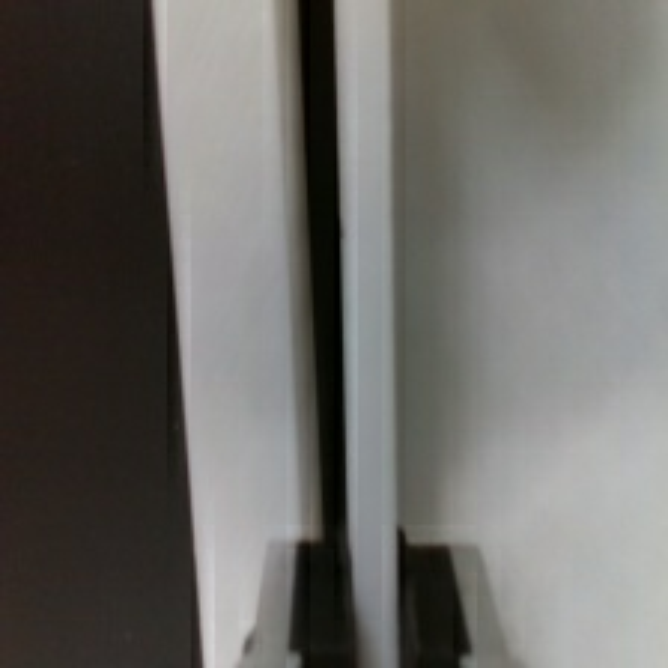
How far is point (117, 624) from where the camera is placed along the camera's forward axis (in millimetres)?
122

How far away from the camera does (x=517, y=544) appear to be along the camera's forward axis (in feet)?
0.378

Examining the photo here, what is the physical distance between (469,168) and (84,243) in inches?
3.54

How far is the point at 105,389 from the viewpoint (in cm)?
11.5

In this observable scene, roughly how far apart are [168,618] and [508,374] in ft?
0.298

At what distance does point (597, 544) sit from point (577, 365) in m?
0.026

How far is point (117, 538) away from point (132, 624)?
0.045ft

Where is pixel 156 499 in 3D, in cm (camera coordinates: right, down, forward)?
(-4.5, 2.4, 11.7)

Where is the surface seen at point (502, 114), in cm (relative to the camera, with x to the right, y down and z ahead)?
(3.6, -2.7, 10.5)

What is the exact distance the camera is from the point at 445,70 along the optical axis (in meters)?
0.105

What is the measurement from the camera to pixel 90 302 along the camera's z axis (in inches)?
4.44

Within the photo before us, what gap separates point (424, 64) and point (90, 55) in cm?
7.5

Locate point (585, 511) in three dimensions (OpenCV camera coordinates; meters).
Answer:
(0.059, 0.025, 0.113)

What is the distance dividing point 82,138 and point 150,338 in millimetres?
30

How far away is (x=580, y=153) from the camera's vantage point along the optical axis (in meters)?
0.105

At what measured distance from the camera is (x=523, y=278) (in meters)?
0.109

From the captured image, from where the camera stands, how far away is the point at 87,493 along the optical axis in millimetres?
118

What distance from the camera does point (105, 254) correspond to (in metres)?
0.111
